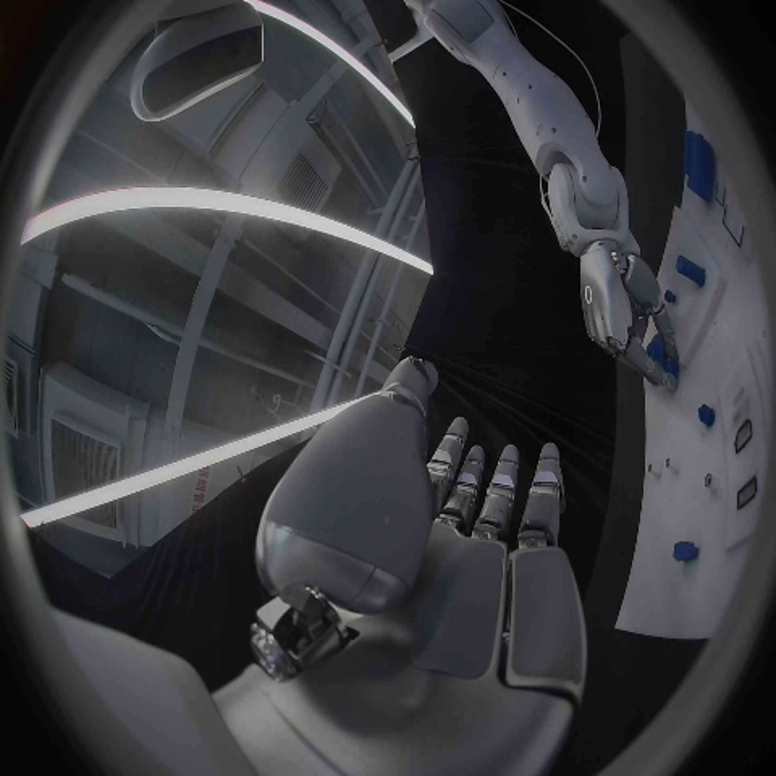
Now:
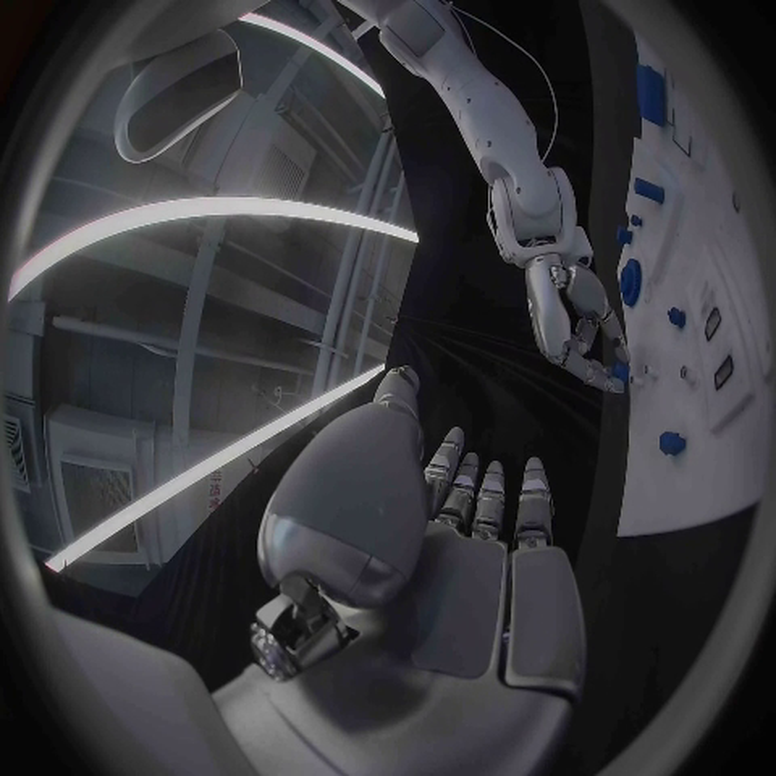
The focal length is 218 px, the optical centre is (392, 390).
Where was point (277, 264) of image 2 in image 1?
[290, 272]
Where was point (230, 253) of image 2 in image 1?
[245, 251]
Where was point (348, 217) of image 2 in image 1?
[366, 238]
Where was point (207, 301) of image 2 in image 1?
[217, 295]
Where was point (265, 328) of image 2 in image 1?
[272, 334]
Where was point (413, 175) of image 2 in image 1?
[434, 207]
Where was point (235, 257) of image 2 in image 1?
[249, 257]
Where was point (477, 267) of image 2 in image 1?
[489, 309]
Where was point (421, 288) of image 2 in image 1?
[431, 321]
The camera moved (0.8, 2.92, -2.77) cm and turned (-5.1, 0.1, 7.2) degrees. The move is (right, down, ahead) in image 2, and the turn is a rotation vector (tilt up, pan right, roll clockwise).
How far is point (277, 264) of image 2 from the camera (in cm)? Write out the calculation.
In image 1: (290, 272)
Lens distortion: too large to triangulate
Depth ≈ 195.3 cm
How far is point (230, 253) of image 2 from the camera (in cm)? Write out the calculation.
In image 1: (245, 251)
Lens distortion: too large to triangulate
Depth ≈ 160.4 cm
